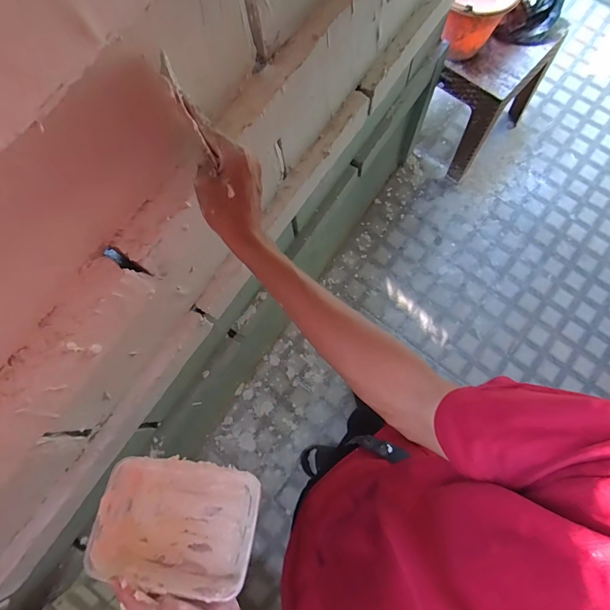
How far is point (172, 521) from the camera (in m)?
0.370
